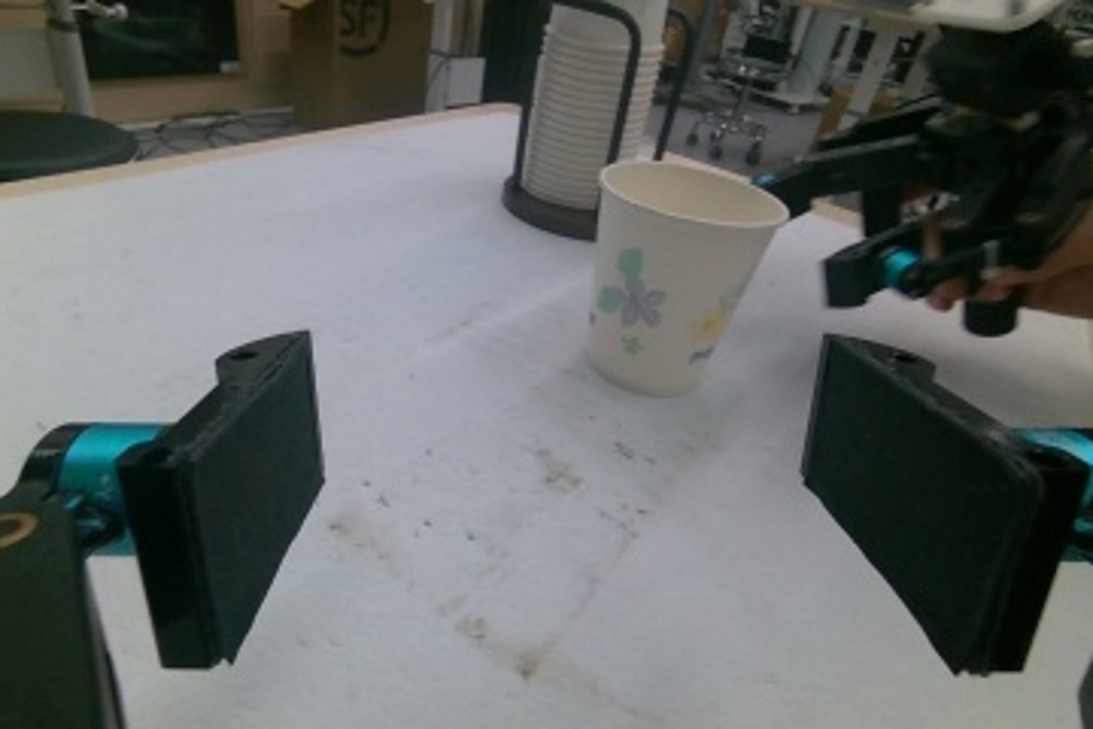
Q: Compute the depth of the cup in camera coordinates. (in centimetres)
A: Its depth is about 24.6 cm.
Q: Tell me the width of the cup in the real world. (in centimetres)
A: roughly 5.9 cm
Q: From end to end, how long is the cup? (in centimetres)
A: 9.9 cm or so.
